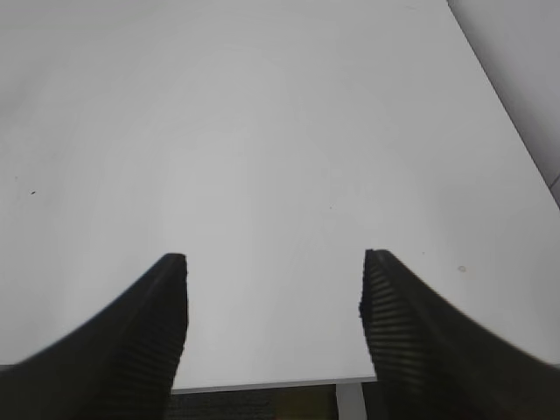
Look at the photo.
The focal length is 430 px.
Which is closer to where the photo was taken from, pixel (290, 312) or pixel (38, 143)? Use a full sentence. Comparing pixel (290, 312) and pixel (38, 143), the smaller distance from the camera belongs to pixel (290, 312).
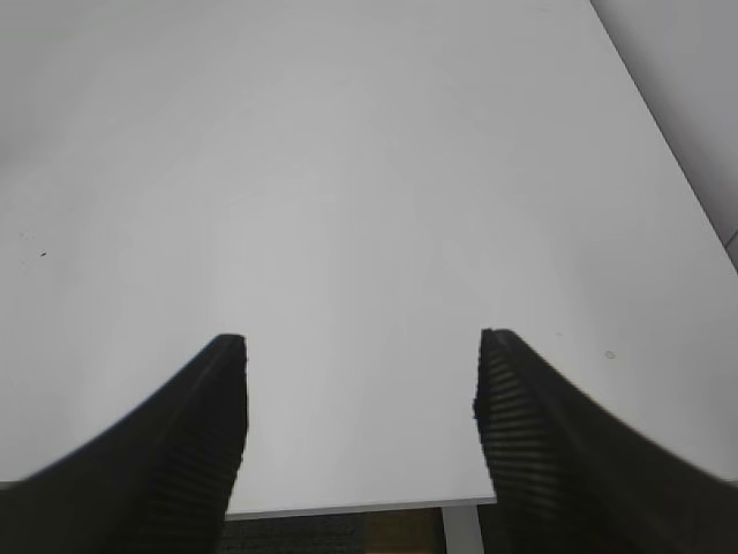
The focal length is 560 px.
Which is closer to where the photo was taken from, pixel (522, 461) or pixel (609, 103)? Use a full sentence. Comparing pixel (522, 461) and pixel (609, 103), the smaller distance from the camera belongs to pixel (522, 461).
